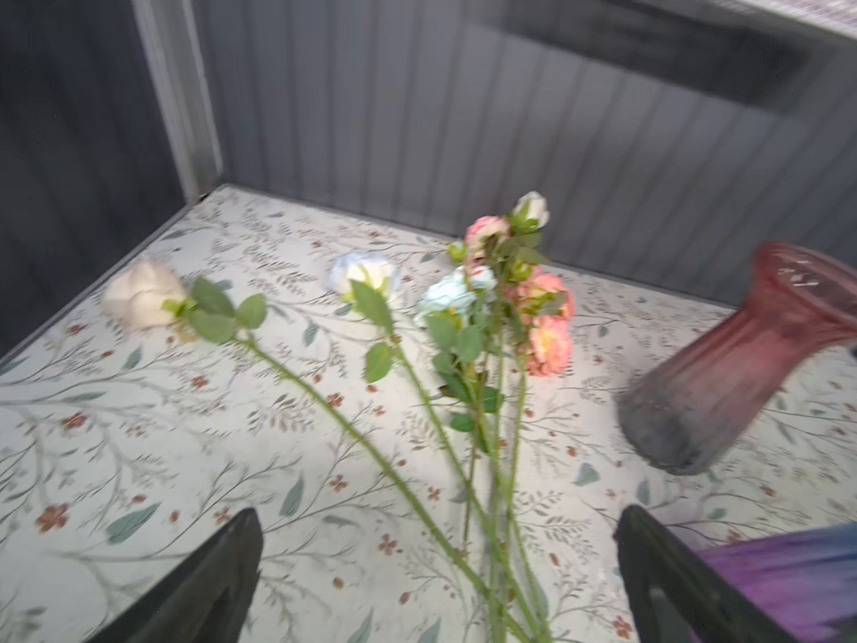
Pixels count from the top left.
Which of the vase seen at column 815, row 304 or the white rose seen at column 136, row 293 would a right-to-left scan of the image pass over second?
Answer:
the white rose
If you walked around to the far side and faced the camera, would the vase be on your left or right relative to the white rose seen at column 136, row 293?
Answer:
left
